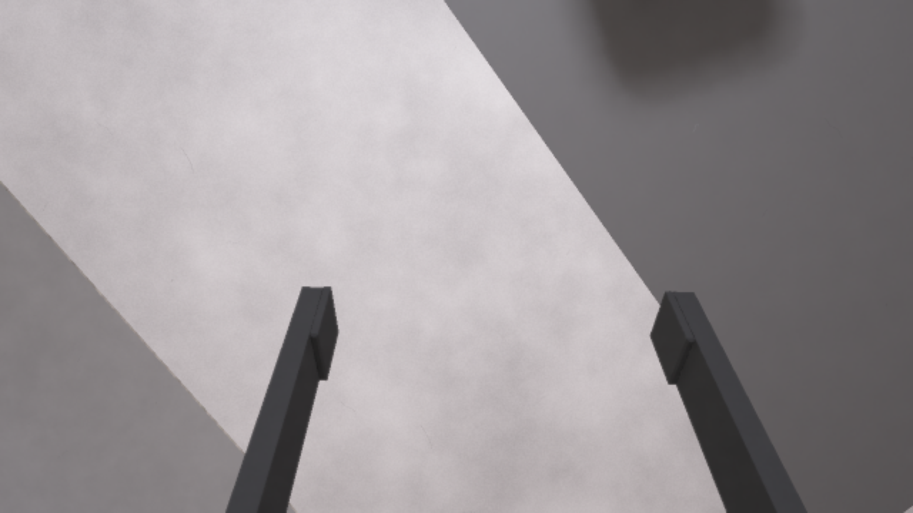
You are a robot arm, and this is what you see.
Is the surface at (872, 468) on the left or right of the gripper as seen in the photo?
right
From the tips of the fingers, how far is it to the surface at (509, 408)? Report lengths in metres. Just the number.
0.165
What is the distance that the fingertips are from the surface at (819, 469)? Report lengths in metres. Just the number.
0.260
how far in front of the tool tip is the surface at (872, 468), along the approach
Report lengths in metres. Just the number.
0.068
